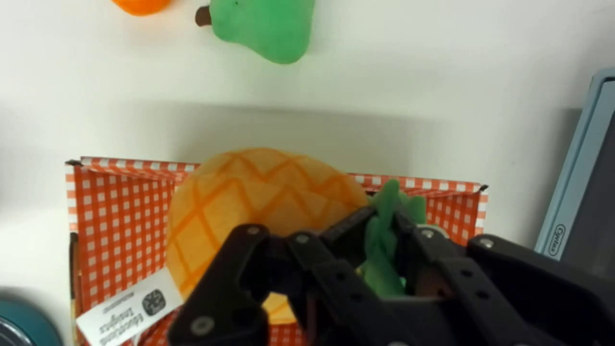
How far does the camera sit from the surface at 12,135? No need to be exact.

318 millimetres

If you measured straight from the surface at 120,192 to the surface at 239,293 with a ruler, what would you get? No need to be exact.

211 millimetres

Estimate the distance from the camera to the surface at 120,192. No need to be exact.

265 millimetres

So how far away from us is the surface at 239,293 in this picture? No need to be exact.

95 millimetres

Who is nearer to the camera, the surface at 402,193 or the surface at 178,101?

The surface at 402,193

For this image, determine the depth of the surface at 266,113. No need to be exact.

311 millimetres

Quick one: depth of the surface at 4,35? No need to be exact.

305 millimetres

